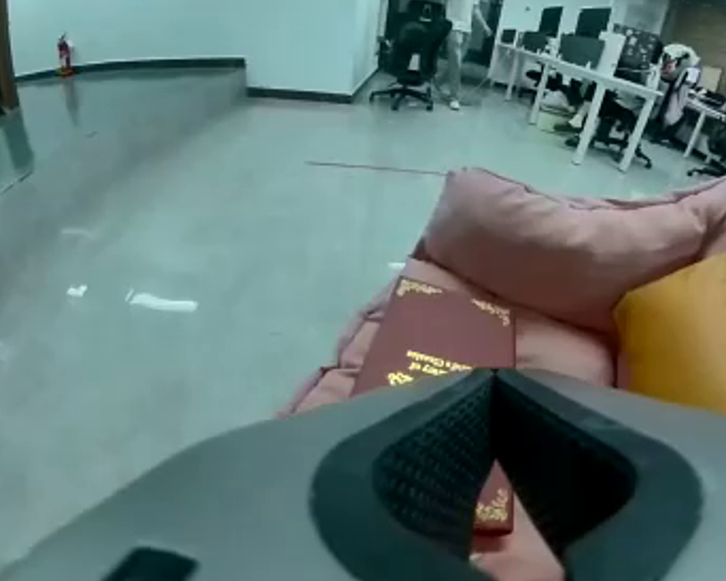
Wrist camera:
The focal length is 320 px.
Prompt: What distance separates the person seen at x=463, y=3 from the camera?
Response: 229.0 centimeters

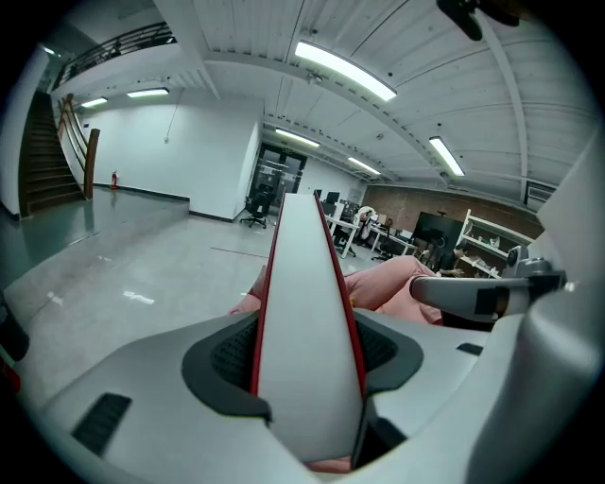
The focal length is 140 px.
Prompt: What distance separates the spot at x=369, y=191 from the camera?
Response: 561.9 centimeters

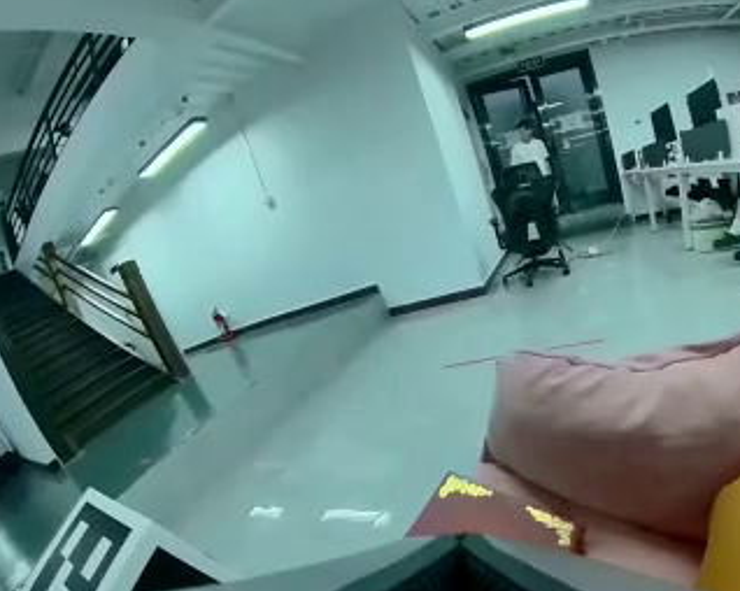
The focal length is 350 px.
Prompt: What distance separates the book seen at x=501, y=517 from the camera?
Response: 29.6 centimeters

